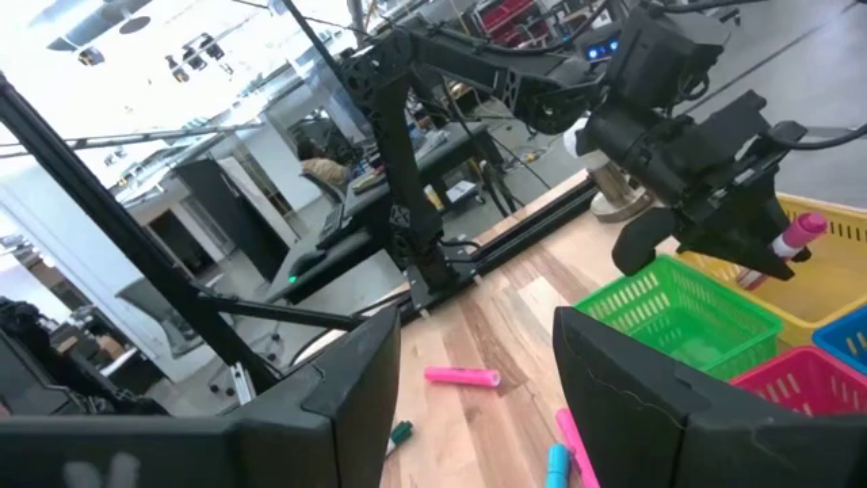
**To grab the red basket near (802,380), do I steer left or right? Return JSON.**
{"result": "right"}

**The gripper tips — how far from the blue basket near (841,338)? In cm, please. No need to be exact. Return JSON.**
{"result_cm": 31}

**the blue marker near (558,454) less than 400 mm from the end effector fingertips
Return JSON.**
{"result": true}

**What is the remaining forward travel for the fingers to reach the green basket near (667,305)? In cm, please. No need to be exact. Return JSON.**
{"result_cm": 30}

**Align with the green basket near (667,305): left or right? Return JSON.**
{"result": "right"}

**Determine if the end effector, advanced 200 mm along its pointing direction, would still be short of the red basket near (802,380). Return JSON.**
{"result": false}

